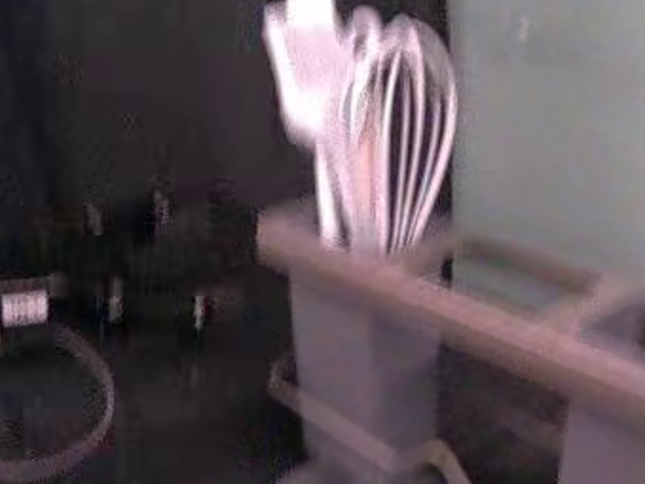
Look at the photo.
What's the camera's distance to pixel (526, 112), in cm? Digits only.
88.6
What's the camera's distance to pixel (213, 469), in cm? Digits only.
42.9
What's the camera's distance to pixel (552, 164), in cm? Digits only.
87.3
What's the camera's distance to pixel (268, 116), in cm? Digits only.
92.1
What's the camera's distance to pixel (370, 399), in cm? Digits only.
32.3
